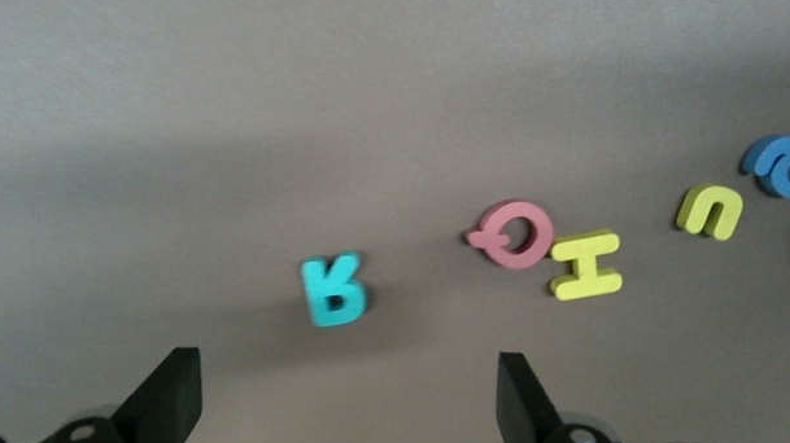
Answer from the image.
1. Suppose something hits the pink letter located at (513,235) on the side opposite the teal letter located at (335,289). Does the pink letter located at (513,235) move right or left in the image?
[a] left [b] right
[a]
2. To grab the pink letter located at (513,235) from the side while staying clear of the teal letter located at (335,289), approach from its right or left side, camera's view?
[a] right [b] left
[a]
